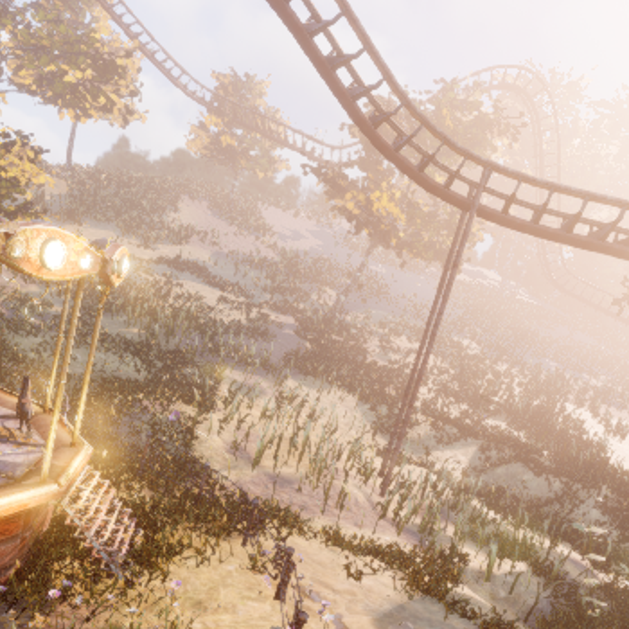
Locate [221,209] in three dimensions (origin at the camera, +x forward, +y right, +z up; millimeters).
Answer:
(59685, -9073, 9795)

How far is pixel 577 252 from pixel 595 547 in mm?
51972

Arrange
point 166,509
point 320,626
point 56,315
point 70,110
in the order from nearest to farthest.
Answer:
point 320,626
point 166,509
point 56,315
point 70,110

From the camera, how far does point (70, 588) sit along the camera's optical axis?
27.3 feet

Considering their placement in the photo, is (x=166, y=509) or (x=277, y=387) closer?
(x=166, y=509)

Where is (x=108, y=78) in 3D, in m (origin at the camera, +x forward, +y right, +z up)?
(37.55, -12.21, 13.58)

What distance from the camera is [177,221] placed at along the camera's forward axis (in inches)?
1945

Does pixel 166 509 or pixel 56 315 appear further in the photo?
pixel 56 315

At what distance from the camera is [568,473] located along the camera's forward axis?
73.3ft

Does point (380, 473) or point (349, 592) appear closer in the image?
point (349, 592)

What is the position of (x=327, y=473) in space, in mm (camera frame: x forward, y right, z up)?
(14831, 366, -4285)

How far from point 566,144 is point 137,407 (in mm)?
63405

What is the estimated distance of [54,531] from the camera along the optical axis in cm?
1008

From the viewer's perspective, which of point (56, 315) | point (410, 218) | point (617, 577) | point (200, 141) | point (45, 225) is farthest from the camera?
point (200, 141)

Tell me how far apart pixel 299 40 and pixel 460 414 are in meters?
20.2

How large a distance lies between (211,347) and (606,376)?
36209 mm

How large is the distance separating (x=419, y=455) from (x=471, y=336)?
25355mm

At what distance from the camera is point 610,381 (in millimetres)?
47523

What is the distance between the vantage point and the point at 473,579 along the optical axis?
42.7 feet

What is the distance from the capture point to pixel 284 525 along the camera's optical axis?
41.2 feet

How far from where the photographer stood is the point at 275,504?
13434 millimetres

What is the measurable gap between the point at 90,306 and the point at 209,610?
20.2 m

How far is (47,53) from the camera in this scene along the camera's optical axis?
38.9m
